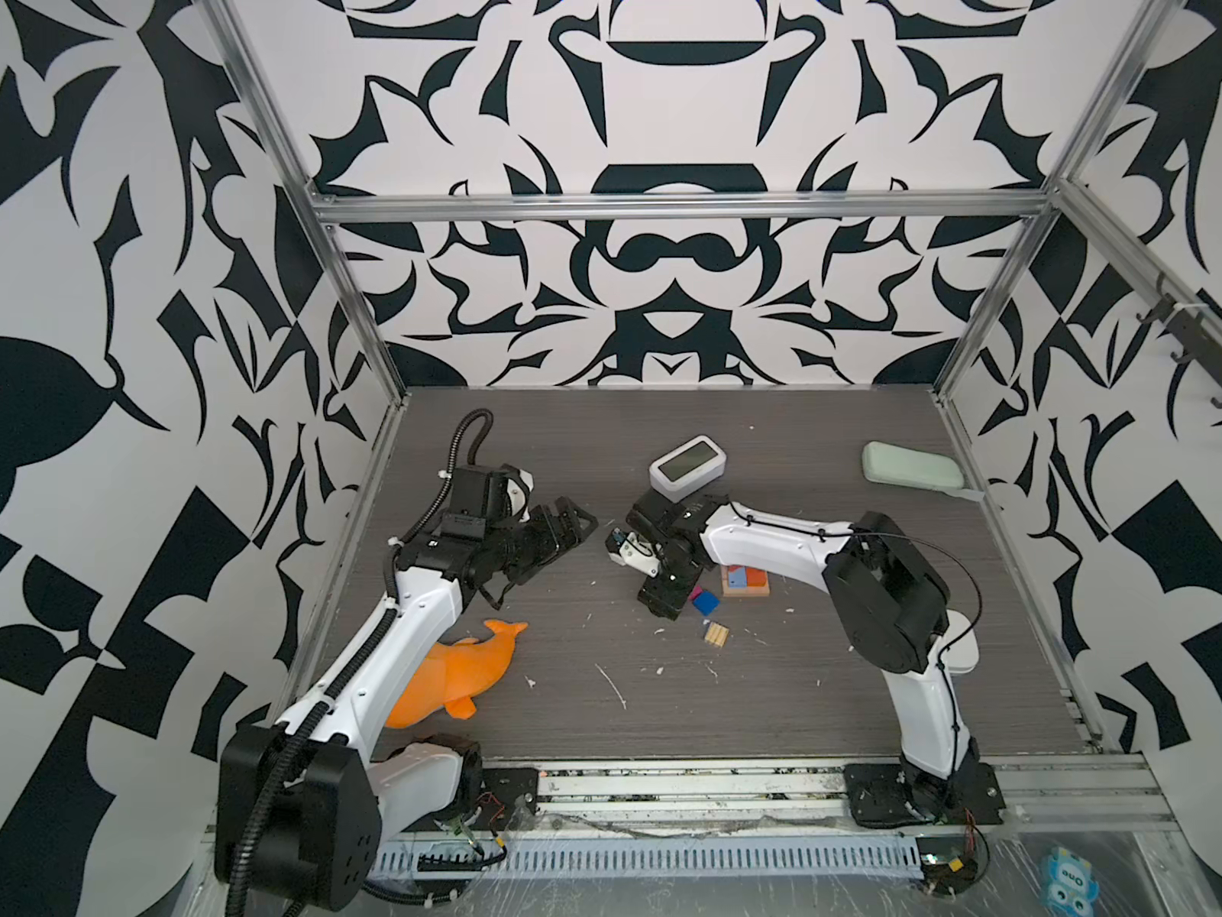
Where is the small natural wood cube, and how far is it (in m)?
(716, 634), 0.883 m
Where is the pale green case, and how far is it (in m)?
(884, 463), 1.083 m
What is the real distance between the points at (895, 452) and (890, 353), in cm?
24.4
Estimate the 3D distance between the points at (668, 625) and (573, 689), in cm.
17.1
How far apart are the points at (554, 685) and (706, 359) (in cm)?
70.6
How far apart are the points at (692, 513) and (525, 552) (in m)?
0.21
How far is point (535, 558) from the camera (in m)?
0.73
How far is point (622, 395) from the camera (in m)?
1.25
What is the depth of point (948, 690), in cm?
60.1
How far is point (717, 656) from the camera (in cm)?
87.9
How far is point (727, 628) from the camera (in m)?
0.89
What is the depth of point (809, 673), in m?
0.86
